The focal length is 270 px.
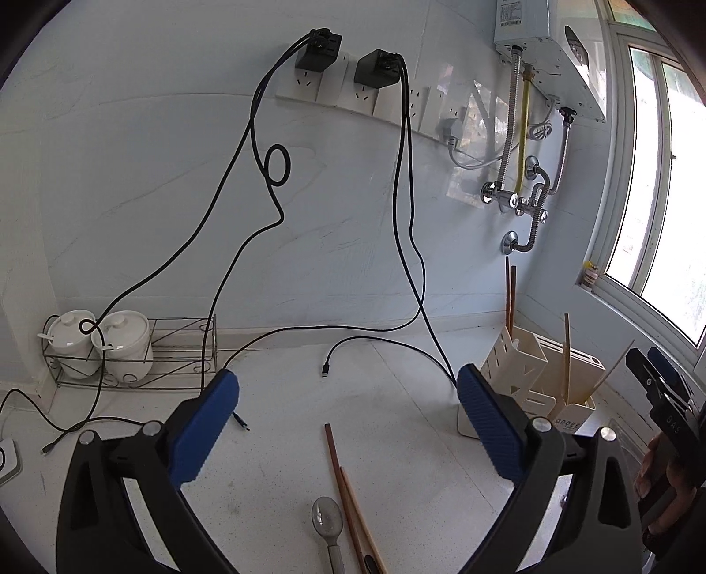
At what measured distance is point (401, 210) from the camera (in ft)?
1.443

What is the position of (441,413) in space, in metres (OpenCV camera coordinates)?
(0.148, 0.189, 0.393)

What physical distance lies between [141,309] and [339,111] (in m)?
0.425

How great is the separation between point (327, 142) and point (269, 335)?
12.81 inches

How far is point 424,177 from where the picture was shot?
421 mm

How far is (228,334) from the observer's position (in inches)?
16.48

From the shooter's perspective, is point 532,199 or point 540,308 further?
point 540,308

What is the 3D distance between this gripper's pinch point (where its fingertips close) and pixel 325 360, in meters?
0.343

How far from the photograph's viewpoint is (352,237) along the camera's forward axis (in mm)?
433

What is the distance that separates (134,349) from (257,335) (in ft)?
0.701

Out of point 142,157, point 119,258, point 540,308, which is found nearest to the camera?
point 142,157

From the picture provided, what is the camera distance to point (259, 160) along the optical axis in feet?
1.003

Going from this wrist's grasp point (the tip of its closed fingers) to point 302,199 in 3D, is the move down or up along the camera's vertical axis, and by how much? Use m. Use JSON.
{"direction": "up", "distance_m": 0.173}

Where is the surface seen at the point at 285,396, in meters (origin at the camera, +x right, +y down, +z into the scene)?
(-0.094, 0.148, 0.374)

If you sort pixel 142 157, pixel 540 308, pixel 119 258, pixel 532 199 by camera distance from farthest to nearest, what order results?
pixel 540 308
pixel 532 199
pixel 119 258
pixel 142 157

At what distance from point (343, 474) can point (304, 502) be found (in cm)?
6.0

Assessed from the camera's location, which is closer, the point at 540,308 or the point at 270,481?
the point at 270,481

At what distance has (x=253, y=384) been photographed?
1.238 ft

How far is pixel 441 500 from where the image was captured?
25.3 cm

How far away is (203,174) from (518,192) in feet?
1.947

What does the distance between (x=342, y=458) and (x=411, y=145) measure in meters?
0.469

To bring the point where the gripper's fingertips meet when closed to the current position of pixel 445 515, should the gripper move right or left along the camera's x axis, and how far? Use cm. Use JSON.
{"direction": "right", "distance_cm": 11.5}

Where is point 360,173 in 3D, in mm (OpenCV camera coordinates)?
(17, -185, 381)

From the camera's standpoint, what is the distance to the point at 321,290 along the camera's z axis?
460 mm

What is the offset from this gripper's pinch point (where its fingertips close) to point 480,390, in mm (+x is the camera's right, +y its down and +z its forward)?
(48, -1, -45)

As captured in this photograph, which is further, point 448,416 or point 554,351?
point 448,416

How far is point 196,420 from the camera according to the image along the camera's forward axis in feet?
0.231
